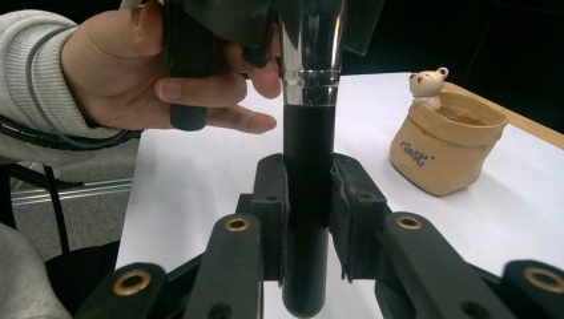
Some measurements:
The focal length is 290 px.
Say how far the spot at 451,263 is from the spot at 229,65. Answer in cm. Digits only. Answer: 17.2
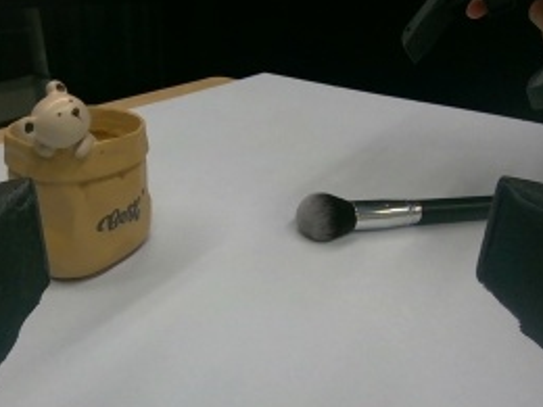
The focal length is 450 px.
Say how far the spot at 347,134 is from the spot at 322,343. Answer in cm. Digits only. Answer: 32.9
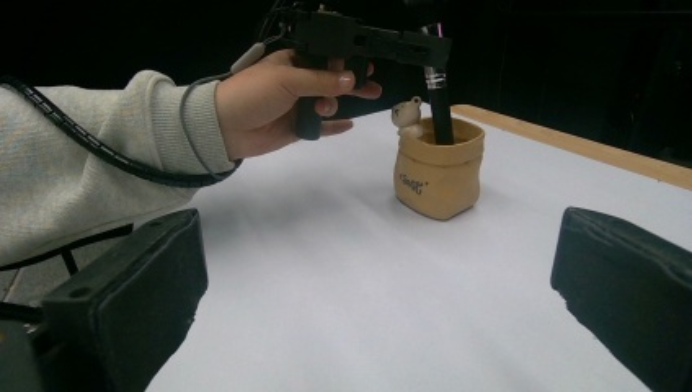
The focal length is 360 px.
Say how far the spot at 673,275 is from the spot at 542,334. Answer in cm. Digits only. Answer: 18.9
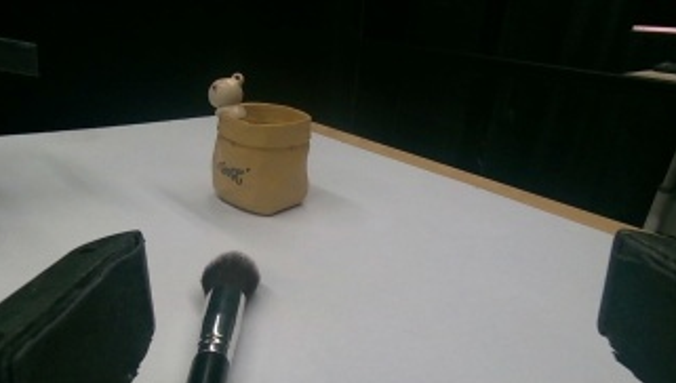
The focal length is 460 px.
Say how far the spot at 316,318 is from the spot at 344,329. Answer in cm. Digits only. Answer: 1.7
